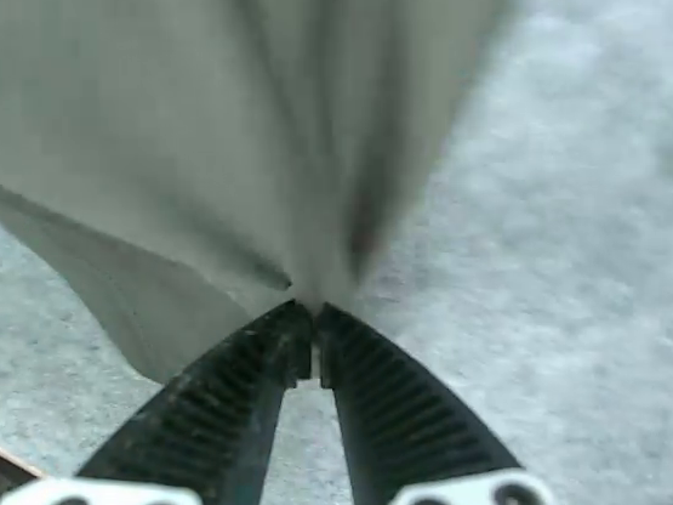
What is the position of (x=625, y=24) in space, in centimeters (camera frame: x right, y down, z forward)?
(6.5, -5.1, 12.3)

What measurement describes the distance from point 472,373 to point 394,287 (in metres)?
0.046

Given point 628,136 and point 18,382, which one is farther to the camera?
point 18,382

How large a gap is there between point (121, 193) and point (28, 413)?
0.115 meters

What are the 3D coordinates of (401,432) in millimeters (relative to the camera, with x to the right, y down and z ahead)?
(11, 30, 94)

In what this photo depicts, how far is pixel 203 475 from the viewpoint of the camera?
8.4 cm

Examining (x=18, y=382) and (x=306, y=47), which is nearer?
(x=306, y=47)

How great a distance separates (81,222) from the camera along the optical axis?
16.0 cm

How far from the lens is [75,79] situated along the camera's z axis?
0.138m

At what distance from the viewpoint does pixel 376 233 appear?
0.155 m

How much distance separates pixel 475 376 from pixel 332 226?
78mm

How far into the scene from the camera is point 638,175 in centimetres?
14.4

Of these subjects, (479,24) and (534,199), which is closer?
(479,24)

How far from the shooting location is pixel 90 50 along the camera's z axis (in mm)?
134

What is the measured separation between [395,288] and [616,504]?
143mm

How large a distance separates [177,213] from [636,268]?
5.24 inches

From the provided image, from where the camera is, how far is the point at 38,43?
0.134 m

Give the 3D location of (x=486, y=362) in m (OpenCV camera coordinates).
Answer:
(0.051, 0.037, 0.185)

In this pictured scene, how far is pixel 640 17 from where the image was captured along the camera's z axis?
0.122 m

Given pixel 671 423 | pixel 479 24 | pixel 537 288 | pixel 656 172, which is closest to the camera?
pixel 479 24

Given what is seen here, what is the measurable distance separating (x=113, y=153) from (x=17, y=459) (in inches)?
6.28

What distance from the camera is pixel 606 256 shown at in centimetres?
15.8

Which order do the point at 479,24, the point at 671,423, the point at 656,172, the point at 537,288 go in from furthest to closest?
the point at 671,423
the point at 537,288
the point at 656,172
the point at 479,24
